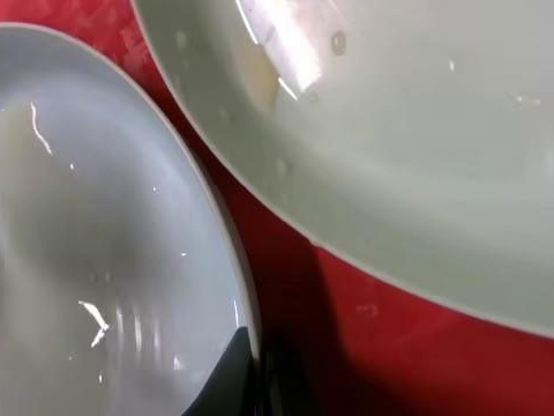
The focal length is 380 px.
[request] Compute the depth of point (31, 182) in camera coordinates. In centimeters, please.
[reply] 12.7
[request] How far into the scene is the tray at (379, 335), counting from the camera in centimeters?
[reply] 8.9
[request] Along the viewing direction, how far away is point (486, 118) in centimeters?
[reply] 7.9
